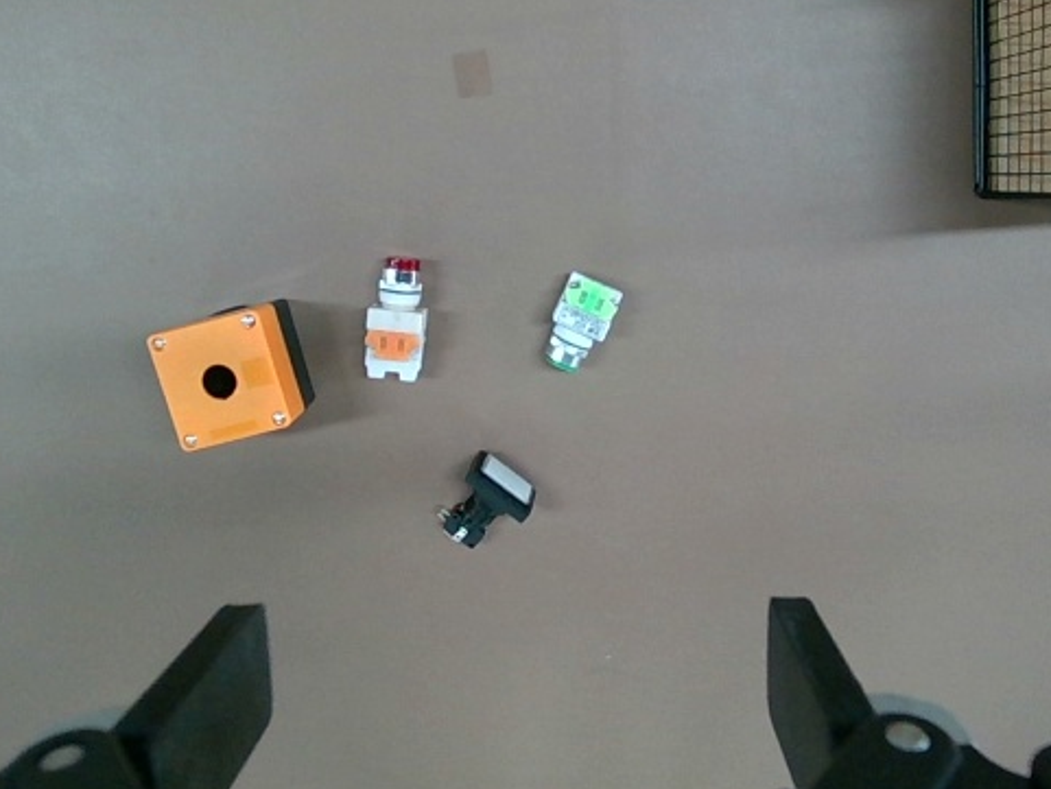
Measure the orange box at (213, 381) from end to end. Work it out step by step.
True span ~ 8.7 cm
Edges: (164, 396), (303, 356)
Span in pixels = sqrt((303 - 164)**2 + (396 - 356)**2) = 145 px
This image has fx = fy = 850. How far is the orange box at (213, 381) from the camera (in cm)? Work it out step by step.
Depth = focal length * true span / span in pixels = 850 * 8.7 / 145 = 51.0 cm
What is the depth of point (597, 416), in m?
0.605
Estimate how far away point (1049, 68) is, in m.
0.561
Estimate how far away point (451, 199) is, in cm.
58.0
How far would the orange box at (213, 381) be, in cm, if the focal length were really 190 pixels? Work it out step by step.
Depth = focal length * true span / span in pixels = 190 * 8.7 / 145 = 11.4 cm
